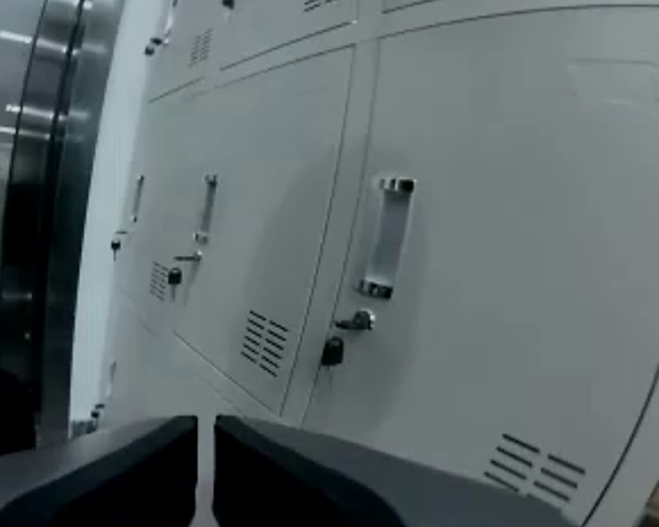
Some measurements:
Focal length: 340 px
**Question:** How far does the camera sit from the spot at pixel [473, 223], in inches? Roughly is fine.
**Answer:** That's 11 in.

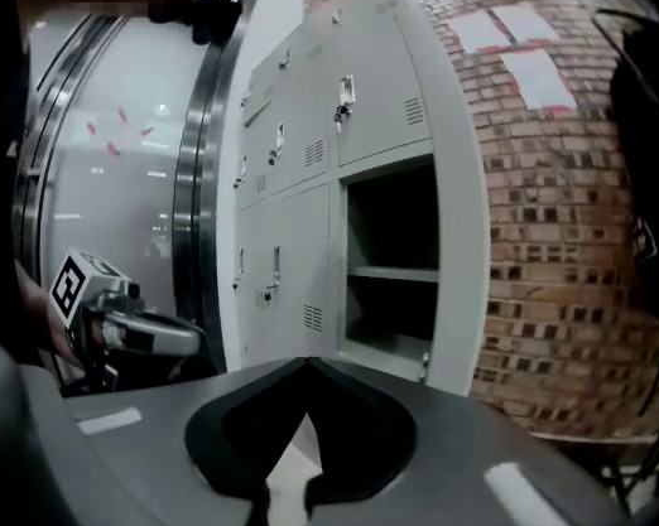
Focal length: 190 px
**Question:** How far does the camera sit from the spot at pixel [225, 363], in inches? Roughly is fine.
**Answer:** That's 31 in.

